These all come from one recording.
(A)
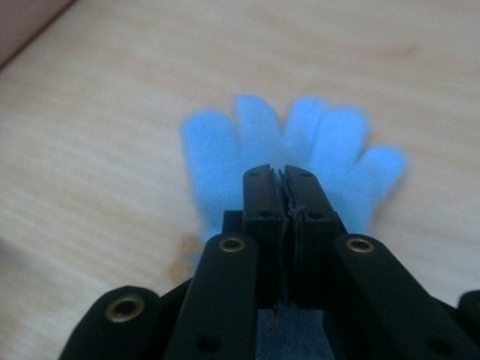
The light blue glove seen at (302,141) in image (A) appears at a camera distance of 123 millimeters.
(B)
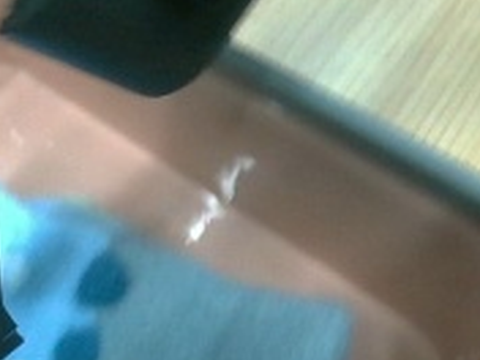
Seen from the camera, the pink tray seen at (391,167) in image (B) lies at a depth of 139 millimeters.
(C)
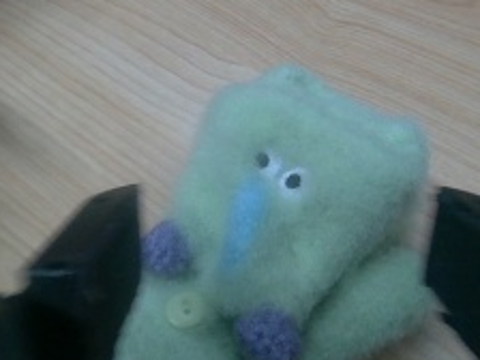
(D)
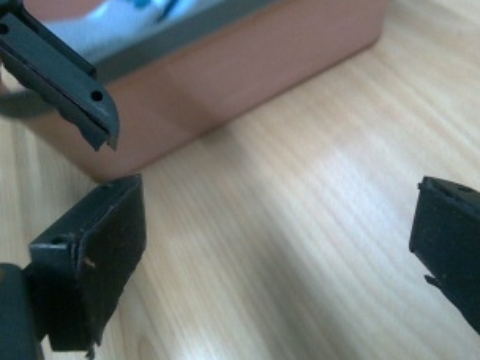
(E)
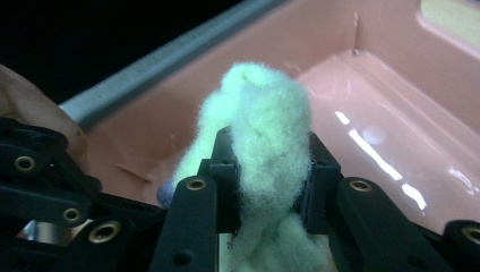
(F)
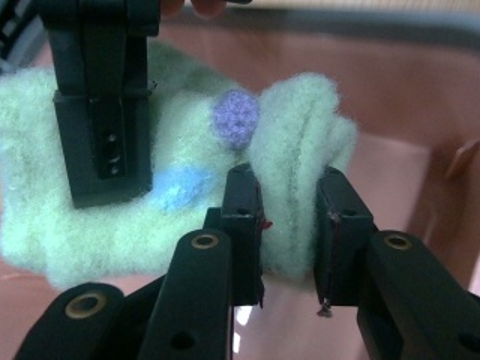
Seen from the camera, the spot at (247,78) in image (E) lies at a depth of 90 millimeters.
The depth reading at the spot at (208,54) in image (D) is 187 millimeters.
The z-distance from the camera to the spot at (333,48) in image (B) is 257 millimeters.
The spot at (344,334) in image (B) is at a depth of 200 millimeters.
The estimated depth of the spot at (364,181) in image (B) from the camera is 152 millimeters.
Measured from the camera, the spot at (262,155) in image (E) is 77 millimeters away.
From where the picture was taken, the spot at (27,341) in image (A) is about 120 millimeters away.
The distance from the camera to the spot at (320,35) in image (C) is 220 millimeters.
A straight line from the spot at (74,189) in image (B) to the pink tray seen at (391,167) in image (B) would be 142 millimeters long.
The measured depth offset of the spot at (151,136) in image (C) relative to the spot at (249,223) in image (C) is 76 millimeters.
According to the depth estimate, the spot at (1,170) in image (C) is 198 millimeters from the camera.
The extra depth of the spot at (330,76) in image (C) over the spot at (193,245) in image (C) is 76 millimeters.
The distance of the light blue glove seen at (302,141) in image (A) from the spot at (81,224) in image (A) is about 99 millimeters.
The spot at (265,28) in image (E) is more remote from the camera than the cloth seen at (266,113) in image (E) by 102 millimeters.
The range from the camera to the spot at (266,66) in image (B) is 154 millimeters.
